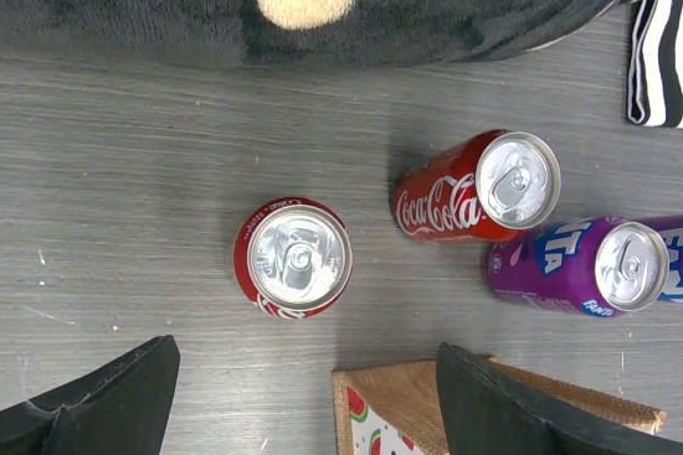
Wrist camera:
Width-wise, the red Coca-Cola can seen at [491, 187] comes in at 6.2 centimeters.
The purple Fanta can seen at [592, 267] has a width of 5.8 centimeters.
